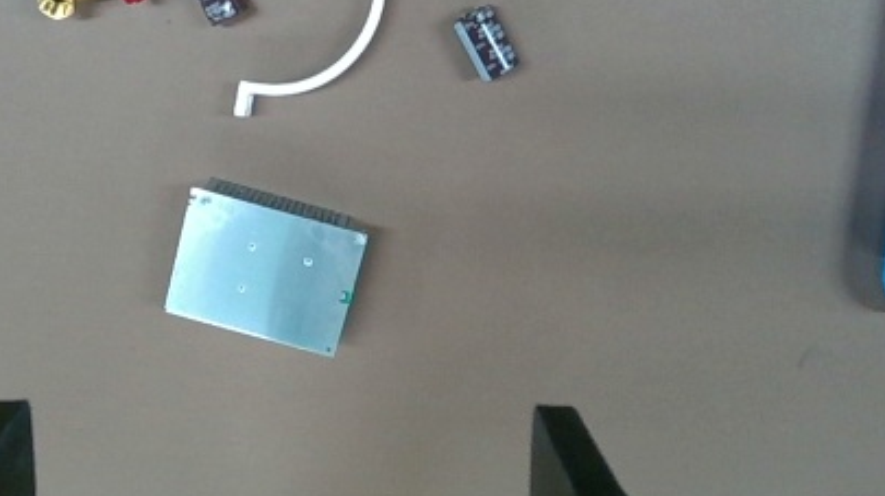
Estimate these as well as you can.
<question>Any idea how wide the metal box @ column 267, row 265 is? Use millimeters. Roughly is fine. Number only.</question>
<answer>129</answer>
